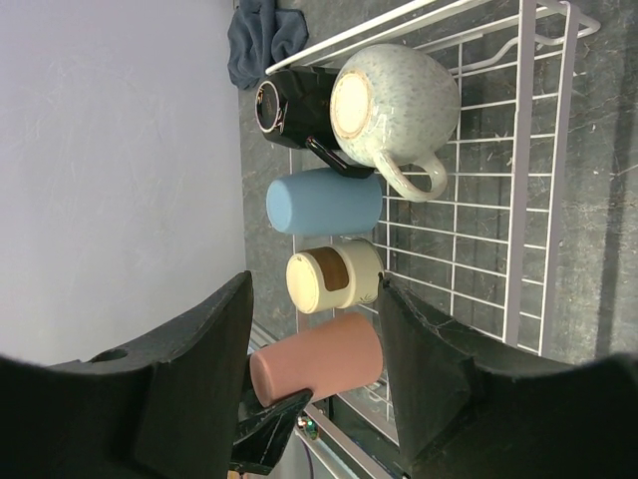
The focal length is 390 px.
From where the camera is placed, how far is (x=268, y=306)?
2.608ft

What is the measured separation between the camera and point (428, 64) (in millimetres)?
291

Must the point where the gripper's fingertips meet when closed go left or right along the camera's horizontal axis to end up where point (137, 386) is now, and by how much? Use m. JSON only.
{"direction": "left", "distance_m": 0.023}

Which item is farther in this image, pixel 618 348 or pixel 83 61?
pixel 83 61

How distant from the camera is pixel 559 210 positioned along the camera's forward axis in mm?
264

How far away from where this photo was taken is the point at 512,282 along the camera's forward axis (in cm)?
23.6

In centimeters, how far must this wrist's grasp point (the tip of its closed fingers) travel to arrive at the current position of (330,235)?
25.9

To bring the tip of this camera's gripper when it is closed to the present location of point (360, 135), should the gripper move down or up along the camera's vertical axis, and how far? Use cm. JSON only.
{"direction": "up", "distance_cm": 9.8}

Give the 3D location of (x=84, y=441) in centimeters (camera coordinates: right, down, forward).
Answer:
(-2.8, 2.4, 4.6)

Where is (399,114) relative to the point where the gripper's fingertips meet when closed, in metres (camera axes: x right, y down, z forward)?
(0.060, -0.108, 0.131)

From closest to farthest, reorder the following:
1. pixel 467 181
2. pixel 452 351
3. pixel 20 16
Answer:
pixel 452 351, pixel 467 181, pixel 20 16

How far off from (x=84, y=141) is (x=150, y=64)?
19.8cm

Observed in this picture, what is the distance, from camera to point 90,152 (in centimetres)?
73.4

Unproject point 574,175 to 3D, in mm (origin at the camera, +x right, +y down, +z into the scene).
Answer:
(197, -50, 296)

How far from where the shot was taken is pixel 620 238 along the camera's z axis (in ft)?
0.906

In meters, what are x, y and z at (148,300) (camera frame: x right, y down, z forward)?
(-0.369, 0.130, 0.838)

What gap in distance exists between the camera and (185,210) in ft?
2.792

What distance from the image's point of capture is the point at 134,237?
0.802m

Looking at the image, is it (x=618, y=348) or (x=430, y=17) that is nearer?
(x=430, y=17)

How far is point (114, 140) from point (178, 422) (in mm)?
812

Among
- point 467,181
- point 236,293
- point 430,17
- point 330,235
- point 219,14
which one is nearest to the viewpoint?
point 236,293

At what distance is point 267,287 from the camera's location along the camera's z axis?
788 mm

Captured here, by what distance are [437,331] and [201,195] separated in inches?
32.90

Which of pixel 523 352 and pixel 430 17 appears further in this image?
pixel 430 17

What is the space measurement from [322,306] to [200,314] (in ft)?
0.987

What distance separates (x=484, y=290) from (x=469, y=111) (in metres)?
0.171

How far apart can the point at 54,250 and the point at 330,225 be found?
61.4 cm
